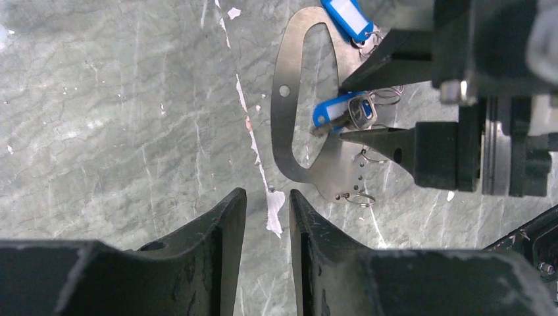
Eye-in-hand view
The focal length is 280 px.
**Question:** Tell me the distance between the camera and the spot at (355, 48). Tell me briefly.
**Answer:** Estimated at 21.1 centimeters.

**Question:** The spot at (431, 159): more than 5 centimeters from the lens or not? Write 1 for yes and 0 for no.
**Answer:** 1

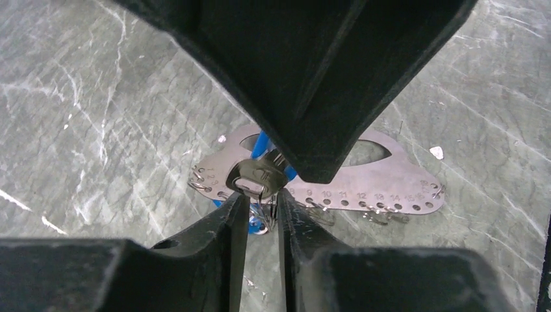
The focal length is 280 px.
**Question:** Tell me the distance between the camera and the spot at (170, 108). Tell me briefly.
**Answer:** Estimated at 24.1 centimeters.

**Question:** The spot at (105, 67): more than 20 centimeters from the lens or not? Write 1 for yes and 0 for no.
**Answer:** 1

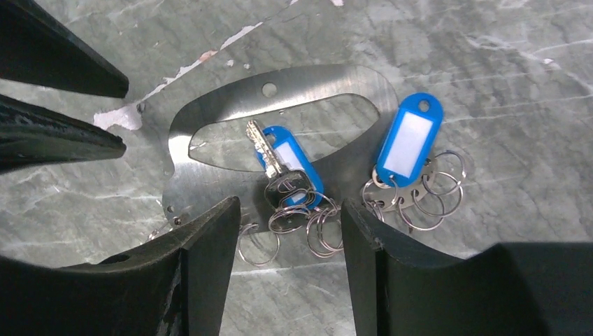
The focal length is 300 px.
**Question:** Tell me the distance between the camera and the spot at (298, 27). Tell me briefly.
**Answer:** Estimated at 14.8 centimeters.

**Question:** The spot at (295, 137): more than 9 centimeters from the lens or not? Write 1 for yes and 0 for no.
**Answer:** 1

